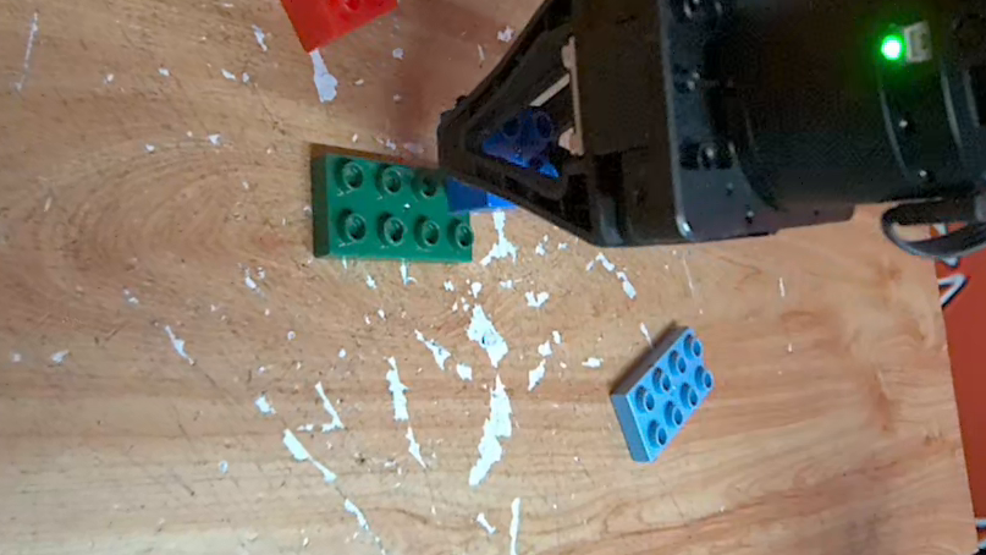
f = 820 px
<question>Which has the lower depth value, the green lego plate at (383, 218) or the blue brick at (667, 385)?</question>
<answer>Should be the green lego plate.</answer>
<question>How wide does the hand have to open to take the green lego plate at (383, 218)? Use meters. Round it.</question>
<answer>Just about 0.03 meters.</answer>
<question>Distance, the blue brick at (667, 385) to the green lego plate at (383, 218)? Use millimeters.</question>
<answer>Around 171 millimeters, point to point.</answer>
